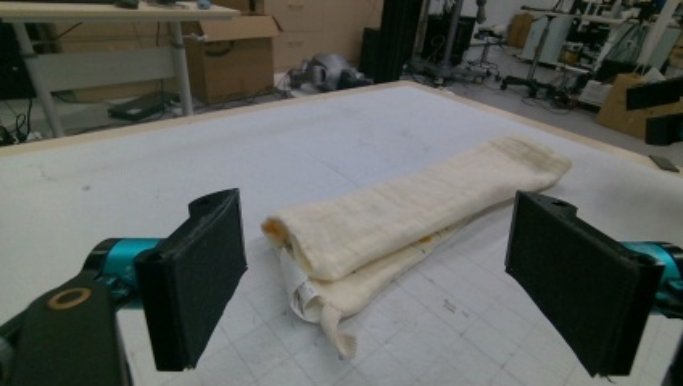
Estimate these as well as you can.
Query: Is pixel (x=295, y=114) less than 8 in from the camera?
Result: no
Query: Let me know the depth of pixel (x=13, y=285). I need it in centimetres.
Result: 19.5 cm
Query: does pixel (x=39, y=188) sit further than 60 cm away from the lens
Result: no
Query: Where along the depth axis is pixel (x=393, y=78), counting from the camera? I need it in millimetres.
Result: 1512 mm
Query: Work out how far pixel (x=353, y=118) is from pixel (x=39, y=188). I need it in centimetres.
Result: 33.4 cm
